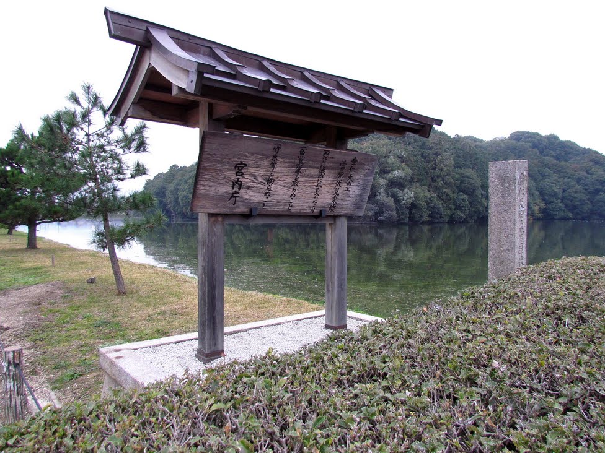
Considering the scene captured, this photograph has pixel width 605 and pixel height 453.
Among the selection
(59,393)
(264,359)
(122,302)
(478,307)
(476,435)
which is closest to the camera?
(476,435)

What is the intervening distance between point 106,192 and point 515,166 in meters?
6.79

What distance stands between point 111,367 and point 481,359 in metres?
3.09

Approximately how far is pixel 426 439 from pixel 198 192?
8.56ft

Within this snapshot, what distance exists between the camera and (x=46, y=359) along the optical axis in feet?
15.5

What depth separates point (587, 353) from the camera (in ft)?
6.25

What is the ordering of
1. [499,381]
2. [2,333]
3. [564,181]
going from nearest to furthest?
[499,381]
[2,333]
[564,181]

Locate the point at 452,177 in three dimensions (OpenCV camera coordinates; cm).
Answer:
(1405, -457, 4019)

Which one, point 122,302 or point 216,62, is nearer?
point 216,62

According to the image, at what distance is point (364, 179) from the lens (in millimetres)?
4742

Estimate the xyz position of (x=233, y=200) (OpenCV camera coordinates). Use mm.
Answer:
(-596, -222, 3691)

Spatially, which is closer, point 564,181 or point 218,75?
point 218,75

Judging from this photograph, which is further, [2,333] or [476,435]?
[2,333]

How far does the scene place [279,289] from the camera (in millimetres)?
10602

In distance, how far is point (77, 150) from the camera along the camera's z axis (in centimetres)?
767

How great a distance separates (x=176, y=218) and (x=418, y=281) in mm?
45760

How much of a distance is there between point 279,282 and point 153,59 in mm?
8889

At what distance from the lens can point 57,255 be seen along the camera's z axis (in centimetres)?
1416

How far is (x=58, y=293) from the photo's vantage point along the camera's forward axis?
803 cm

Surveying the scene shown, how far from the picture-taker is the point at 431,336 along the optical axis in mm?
2334

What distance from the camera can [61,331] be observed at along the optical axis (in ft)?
18.9

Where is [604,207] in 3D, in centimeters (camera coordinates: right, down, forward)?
(3463, -224, 4916)

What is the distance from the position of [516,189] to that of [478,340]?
13.6 ft
